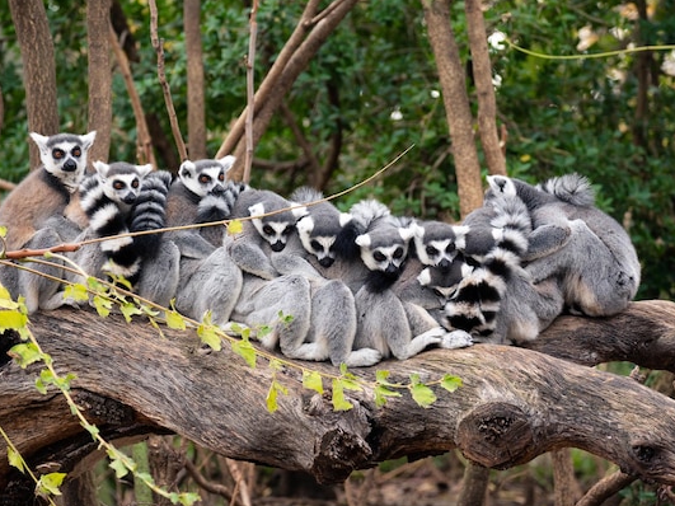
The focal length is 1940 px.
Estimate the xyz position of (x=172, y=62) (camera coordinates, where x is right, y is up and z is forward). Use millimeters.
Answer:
(-1442, 1658, 16925)

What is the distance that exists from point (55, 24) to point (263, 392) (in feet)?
30.0

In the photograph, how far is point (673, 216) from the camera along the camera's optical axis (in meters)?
16.3

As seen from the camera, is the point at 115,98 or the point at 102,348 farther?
the point at 115,98

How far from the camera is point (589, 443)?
8019 millimetres

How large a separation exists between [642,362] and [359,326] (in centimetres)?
176

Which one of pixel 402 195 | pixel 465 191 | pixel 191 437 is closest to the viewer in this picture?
pixel 191 437

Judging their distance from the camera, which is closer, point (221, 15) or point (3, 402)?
point (3, 402)

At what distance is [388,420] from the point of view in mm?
8228

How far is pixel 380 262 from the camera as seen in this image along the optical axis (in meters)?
9.81

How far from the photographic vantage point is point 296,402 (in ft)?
26.9

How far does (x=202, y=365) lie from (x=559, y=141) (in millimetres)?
7306

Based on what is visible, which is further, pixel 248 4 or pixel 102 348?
pixel 248 4

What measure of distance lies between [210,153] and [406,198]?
9.59 feet

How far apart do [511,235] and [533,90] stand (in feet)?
22.1

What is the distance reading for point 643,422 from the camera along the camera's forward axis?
25.7ft

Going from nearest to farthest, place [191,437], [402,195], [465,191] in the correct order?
1. [191,437]
2. [465,191]
3. [402,195]

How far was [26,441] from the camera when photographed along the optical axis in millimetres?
9020

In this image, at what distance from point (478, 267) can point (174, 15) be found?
8553 millimetres

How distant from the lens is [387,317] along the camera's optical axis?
9.36m

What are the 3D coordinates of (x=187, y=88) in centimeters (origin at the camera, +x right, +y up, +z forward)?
(-114, 125, 1469)

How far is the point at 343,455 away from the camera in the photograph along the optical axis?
774 centimetres

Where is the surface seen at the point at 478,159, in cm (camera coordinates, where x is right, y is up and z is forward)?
(99, 65, 1358)
